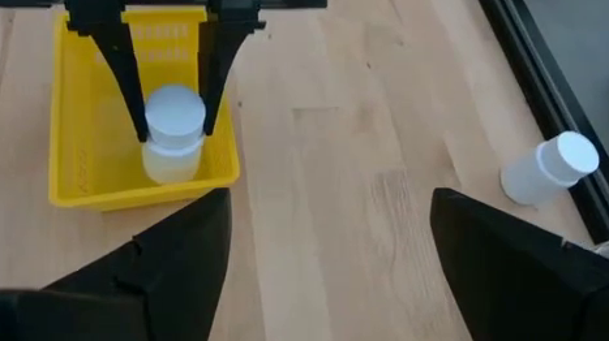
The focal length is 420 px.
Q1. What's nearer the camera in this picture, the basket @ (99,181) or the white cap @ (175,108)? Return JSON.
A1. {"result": "white cap"}

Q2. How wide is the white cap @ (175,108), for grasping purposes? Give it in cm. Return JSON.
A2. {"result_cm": 3.3}

